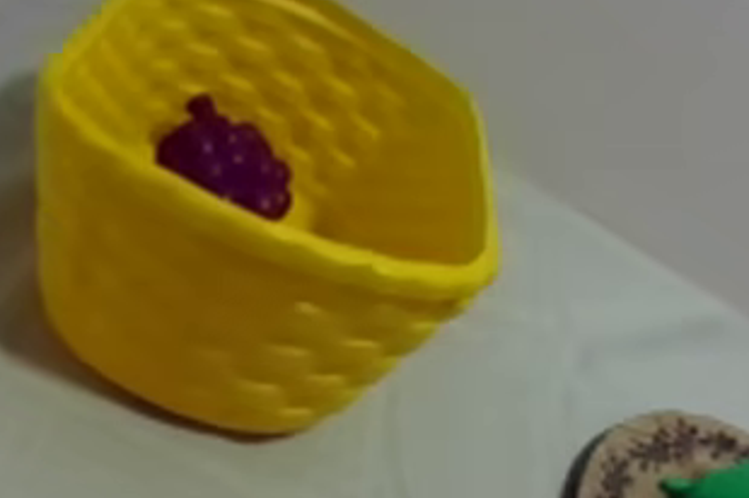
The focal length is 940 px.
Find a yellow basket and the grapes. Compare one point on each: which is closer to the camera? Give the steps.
Yellow basket: pixel (242, 334), depth ~ 34.0 cm
Grapes: pixel (221, 151), depth ~ 44.4 cm
Depths: 34.0 < 44.4
Answer: yellow basket
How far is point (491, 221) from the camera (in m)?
0.36
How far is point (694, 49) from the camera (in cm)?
58.5
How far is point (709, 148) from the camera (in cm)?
62.3
